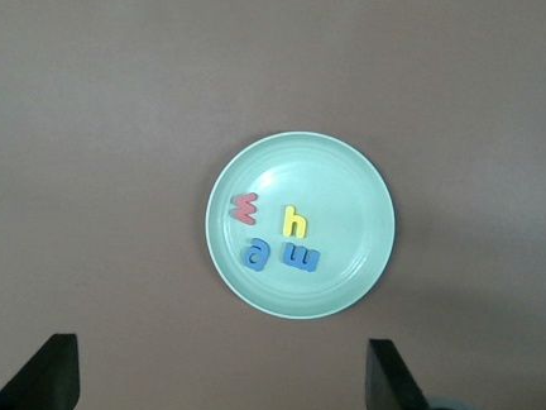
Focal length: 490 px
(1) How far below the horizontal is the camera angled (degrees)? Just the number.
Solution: 85
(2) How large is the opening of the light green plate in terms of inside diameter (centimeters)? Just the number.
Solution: 18.8
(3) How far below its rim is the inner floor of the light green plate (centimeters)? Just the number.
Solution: 2.0
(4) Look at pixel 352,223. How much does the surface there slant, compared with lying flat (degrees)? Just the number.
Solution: 4
